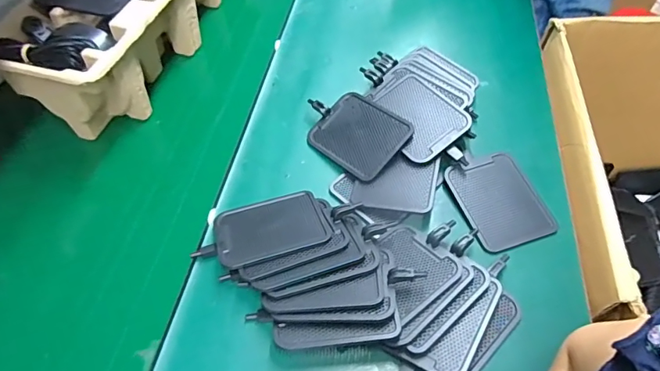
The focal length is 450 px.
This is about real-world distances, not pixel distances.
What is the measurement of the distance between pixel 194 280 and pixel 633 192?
76.7 centimetres

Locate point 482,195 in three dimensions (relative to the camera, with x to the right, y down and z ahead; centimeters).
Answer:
(15.2, 1.0, 45.1)

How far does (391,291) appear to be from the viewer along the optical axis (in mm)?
368

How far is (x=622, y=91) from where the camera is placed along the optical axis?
654 millimetres

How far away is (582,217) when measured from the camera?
0.432m

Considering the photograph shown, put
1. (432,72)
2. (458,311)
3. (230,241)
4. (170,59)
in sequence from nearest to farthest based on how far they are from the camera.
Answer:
(458,311)
(230,241)
(432,72)
(170,59)

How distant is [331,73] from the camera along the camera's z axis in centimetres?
57.1

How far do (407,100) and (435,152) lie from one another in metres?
0.075

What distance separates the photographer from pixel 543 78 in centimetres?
56.2

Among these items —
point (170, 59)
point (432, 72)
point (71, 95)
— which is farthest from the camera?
point (170, 59)

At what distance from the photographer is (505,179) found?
0.461 m

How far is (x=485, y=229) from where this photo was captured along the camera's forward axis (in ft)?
1.418

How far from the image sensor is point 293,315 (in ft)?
1.178

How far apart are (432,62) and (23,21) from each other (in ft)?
1.476

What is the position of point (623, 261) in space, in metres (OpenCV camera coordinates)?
(0.248, 0.064, 0.382)

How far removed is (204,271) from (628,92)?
63.3 cm

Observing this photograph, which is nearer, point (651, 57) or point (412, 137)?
point (412, 137)

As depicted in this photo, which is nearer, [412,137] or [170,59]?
[412,137]

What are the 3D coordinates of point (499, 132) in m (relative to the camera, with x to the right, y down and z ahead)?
(0.191, -0.059, 0.510)

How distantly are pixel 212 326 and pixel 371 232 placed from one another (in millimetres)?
158

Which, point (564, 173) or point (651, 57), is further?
point (651, 57)

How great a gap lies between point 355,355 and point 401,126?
232mm

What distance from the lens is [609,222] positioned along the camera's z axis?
15.91 inches
